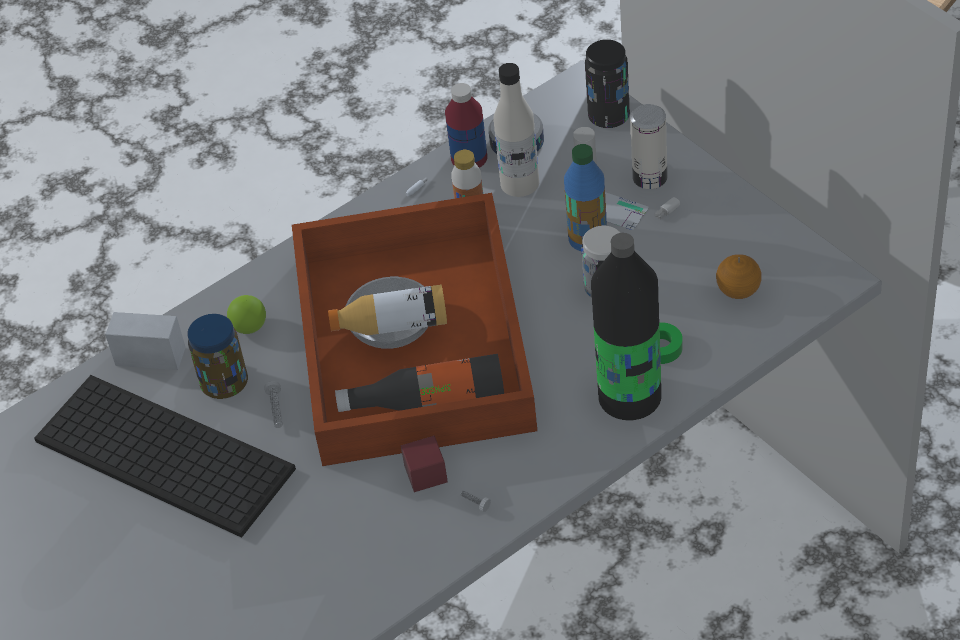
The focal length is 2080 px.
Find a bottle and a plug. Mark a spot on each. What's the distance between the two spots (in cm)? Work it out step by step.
Bottle: at (584, 195), depth ≈ 300.0 cm
Plug: at (667, 208), depth ≈ 311.5 cm
Difference in the image plane ≈ 13.1 cm
Depth difference = 311.5 − 300.0 = 11.5 cm
Distance = √(difference in the image plane² + depth difference²) = √(13.1² + 11.5²) = 17.4 cm
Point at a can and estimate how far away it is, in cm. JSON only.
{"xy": [648, 146], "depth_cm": 309.2}
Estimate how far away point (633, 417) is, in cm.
286.4
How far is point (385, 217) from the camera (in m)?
3.070
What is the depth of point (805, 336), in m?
2.949
